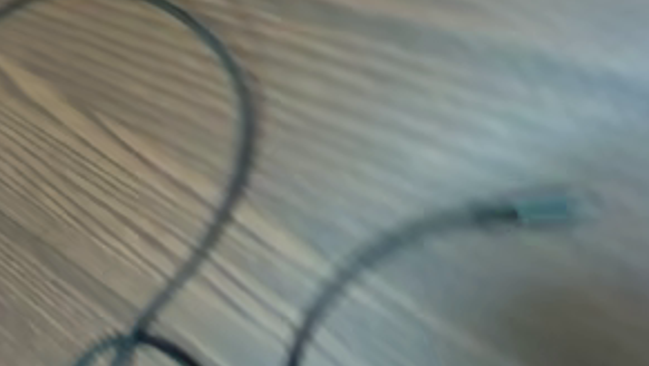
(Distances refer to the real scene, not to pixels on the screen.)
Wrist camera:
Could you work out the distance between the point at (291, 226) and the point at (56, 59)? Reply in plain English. The 3D distance between the point at (291, 226) and the point at (56, 59) comes to 15.4cm.
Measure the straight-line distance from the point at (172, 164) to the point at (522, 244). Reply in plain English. distance from the point at (172, 164) to the point at (522, 244) is roughly 16.0cm
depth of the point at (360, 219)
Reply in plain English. Seen from the camera, the point at (360, 219) lies at a depth of 31.0cm.
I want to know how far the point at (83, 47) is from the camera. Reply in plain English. Looking through the camera, the point at (83, 47) is about 35.7cm away.
